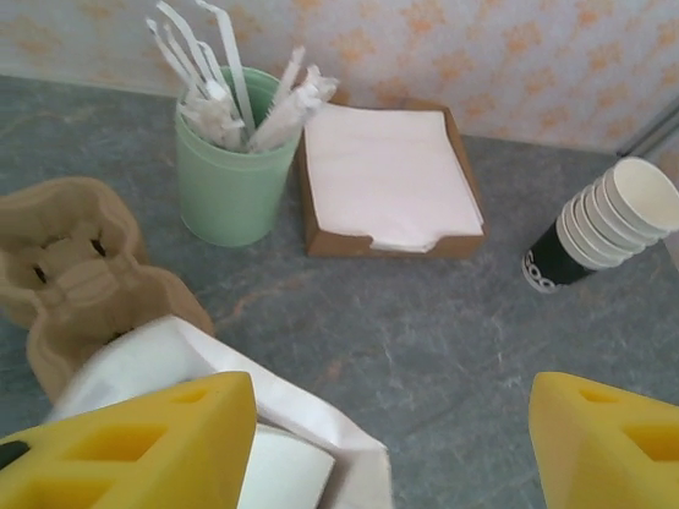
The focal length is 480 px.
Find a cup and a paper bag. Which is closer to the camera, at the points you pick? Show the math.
Cup: at (640, 191), depth ≈ 49.3 cm
Paper bag: at (166, 352), depth ≈ 20.8 cm
Compare the depths: 20.8 < 49.3
Closer: paper bag
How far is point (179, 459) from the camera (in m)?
0.063
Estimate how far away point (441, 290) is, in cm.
57.3
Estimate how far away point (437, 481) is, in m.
0.456
